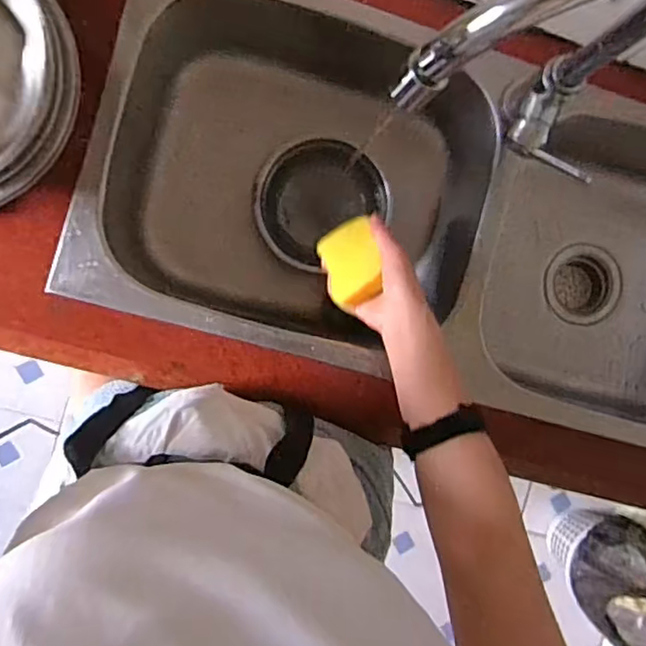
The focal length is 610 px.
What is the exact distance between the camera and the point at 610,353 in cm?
84.5

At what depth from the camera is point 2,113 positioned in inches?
14.54

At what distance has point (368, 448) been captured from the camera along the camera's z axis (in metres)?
0.599

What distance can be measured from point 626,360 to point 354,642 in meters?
0.700

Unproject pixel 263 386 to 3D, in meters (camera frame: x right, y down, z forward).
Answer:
(-0.061, 0.066, 0.636)

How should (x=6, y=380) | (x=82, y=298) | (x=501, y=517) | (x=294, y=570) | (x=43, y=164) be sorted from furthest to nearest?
(x=6, y=380), (x=82, y=298), (x=43, y=164), (x=501, y=517), (x=294, y=570)

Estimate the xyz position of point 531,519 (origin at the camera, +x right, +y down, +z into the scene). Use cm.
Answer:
(52.5, 49.3, 151.0)

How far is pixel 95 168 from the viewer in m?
0.599

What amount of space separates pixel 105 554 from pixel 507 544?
29.0 cm

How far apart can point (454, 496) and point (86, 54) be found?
1.712 feet

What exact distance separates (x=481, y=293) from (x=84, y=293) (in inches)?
15.93

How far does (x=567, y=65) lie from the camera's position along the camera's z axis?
0.529m

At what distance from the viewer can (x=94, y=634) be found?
25.3cm

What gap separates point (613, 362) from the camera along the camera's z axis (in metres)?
0.839

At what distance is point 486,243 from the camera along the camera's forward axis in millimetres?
645

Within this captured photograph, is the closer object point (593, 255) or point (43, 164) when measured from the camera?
point (43, 164)

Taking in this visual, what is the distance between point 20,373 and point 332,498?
1101mm

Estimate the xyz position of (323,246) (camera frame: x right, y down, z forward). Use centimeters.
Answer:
(0.1, -8.2, 65.0)

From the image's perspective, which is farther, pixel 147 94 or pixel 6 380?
pixel 6 380

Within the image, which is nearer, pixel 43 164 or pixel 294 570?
pixel 294 570

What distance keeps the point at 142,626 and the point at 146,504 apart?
0.285 ft

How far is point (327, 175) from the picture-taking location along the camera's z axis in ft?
2.471

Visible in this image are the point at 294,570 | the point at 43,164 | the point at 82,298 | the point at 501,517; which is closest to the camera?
the point at 294,570
